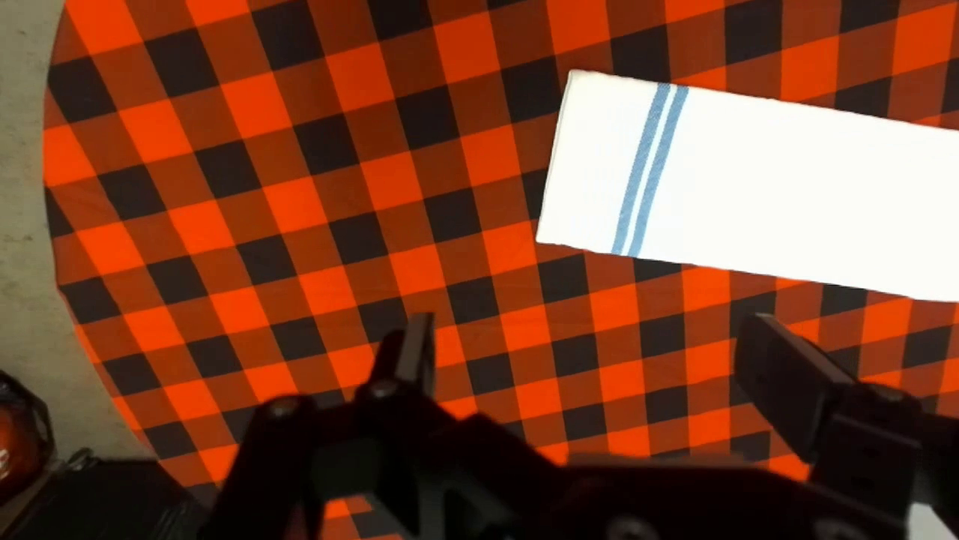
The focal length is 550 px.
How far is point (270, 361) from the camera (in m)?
0.511
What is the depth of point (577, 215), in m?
0.451
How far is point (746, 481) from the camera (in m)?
0.085
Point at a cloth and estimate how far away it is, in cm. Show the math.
Position in the image: (704, 177)
Endpoints: (747, 271), (772, 100)
Span in pixels = √((772 − 747)² + (271 − 100)²) = 173 px
Actual span ≈ 14.2 cm
Distance from the camera = focal length × actual span / span in pixels = 550 × 14.2 / 173 = 45.1 cm
